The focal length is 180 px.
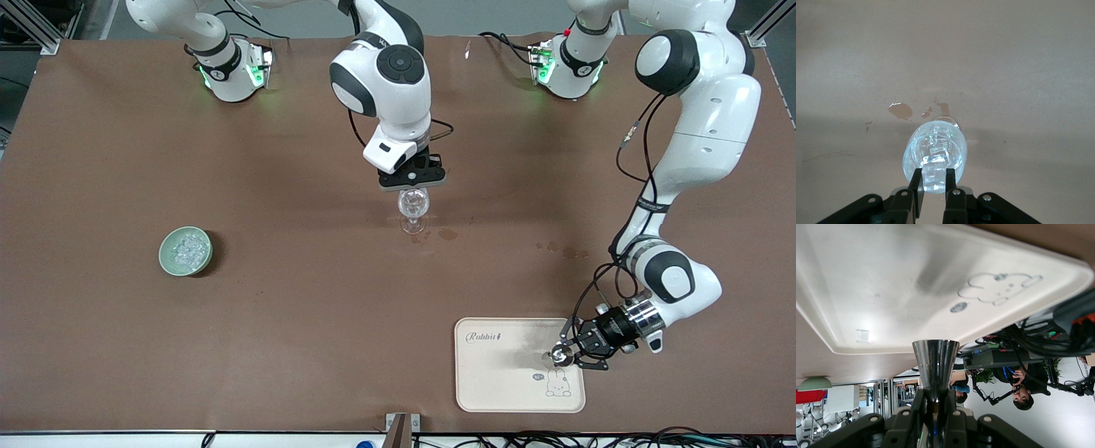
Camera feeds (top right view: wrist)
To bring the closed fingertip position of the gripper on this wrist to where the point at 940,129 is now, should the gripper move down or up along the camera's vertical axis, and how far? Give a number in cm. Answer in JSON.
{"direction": "up", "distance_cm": 4.3}

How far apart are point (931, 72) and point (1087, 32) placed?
32.1 centimetres

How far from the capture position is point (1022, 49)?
36.4 cm

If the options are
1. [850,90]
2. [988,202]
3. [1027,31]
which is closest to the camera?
[988,202]

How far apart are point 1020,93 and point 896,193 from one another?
1.068 feet

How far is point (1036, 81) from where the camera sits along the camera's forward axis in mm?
366

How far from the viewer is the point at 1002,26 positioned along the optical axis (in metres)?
0.364

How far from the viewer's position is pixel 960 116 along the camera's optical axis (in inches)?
14.83

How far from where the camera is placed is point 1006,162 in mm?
377

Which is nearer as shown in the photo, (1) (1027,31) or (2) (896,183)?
(1) (1027,31)

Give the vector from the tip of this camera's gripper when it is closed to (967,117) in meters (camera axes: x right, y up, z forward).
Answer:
(0.055, 0.050, 0.212)

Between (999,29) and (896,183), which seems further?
(896,183)

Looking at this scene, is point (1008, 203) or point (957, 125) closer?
point (1008, 203)

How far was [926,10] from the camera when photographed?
1.213ft

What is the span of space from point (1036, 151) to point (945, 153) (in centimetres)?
27.4

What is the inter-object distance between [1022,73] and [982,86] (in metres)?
0.084

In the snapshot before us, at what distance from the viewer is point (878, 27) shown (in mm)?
376

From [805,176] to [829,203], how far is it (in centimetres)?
8.2

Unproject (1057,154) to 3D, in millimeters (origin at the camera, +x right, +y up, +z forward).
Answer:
(230, -86, 371)

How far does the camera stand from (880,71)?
0.380 m

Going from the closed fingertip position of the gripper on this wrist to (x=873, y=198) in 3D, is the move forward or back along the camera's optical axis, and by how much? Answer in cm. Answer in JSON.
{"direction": "back", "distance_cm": 5.4}

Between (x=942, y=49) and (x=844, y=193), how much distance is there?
0.381 m

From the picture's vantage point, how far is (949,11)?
36.7 cm

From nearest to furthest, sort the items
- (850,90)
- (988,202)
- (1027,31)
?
(988,202), (1027,31), (850,90)

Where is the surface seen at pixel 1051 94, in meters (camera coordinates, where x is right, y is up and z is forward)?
(0.213, 0.037, 0.366)

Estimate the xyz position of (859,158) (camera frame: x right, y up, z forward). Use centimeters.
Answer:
(-19.0, -9.9, 39.3)

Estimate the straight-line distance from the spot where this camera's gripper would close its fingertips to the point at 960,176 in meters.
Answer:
0.030
